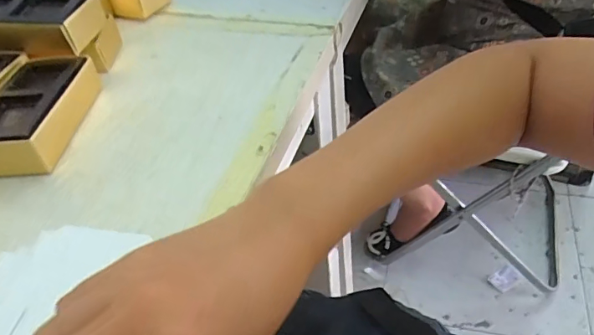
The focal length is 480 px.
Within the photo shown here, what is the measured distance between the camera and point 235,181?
0.35m

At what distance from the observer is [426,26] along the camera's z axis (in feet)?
3.08

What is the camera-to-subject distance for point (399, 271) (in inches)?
42.74

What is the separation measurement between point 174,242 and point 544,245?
1.12 meters

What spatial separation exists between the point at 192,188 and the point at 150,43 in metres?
0.24

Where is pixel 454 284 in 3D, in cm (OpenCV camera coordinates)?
(36.2, 26.7, 106.6)

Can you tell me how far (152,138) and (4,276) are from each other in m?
0.15

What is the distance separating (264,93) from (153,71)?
0.409 ft

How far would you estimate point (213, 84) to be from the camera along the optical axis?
1.475 ft

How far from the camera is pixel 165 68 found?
1.597 feet

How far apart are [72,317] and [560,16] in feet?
2.50

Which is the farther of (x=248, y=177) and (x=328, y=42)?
(x=328, y=42)

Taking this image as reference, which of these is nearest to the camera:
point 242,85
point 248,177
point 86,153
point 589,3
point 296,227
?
point 296,227

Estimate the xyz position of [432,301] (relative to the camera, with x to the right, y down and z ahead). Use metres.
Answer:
(0.304, 0.300, 1.050)

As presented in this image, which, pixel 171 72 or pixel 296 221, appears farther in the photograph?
pixel 171 72

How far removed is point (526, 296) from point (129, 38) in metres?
0.95

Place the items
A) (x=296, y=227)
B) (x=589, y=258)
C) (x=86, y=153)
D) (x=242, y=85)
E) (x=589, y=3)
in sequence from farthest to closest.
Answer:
(x=589, y=258), (x=589, y=3), (x=242, y=85), (x=86, y=153), (x=296, y=227)

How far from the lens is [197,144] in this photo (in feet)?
1.28

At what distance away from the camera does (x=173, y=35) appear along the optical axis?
1.736 ft

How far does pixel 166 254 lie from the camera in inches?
8.59

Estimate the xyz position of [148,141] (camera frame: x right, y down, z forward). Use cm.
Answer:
(-11.4, -2.1, 40.0)

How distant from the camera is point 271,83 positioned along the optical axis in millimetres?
443
